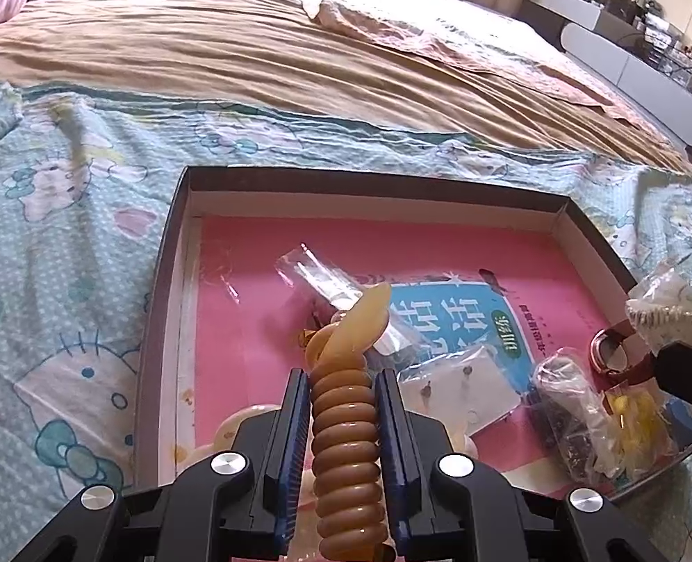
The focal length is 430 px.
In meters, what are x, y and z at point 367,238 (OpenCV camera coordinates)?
(0.014, -0.028, 0.282)

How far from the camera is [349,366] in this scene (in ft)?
0.38

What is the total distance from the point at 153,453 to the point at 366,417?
8.7 centimetres

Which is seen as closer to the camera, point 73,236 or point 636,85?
point 73,236

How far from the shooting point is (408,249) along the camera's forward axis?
0.928 feet

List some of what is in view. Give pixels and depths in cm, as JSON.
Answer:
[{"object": "shallow grey cardboard tray", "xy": [165, 284], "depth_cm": 19.0}]

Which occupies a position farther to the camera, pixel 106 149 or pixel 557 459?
pixel 106 149

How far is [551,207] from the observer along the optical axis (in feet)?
1.06

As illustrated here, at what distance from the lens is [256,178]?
25.8cm

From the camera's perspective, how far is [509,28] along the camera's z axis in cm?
123.9

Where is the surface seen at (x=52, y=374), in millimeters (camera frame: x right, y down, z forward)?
(-140, 45, 167)

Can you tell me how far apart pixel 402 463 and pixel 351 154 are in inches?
12.47

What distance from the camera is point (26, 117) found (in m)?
0.33

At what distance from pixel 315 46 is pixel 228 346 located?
0.54m

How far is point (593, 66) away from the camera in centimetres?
166.5

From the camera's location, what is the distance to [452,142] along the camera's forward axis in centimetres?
40.8

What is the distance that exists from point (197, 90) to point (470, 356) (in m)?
0.39

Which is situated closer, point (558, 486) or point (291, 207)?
point (558, 486)
